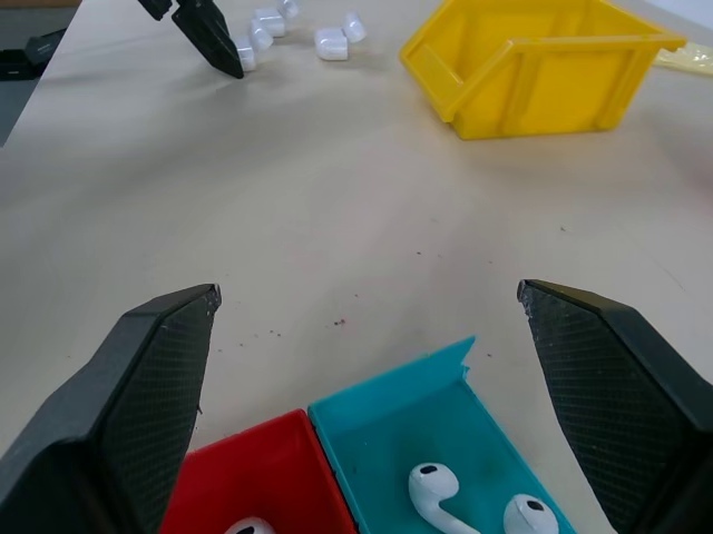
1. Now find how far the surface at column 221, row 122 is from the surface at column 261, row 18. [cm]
17.9 cm
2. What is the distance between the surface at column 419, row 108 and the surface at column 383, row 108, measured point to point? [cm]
3.1 cm
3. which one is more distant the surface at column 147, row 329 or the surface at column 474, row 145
the surface at column 474, row 145
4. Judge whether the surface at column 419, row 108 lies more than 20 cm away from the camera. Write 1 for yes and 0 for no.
1
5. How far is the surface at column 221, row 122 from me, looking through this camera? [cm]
34.7 cm
